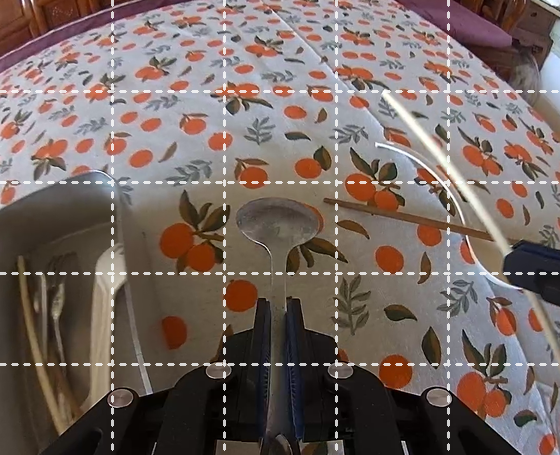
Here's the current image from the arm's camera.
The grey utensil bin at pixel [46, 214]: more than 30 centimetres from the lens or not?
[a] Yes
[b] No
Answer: b
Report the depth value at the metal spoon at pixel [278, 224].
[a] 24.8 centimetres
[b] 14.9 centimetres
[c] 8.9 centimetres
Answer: b
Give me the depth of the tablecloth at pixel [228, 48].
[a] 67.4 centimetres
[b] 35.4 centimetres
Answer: b
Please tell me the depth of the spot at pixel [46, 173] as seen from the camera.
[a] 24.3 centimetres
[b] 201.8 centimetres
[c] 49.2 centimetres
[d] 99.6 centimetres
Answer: a
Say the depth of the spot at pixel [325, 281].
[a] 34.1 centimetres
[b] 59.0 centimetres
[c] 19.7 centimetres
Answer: c
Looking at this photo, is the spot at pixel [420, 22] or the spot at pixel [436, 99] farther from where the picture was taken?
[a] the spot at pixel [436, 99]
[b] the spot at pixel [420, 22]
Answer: b
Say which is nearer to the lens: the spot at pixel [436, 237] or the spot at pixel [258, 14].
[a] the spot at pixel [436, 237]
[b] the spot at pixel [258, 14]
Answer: a
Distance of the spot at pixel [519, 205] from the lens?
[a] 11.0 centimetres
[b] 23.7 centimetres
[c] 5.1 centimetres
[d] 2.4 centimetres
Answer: b
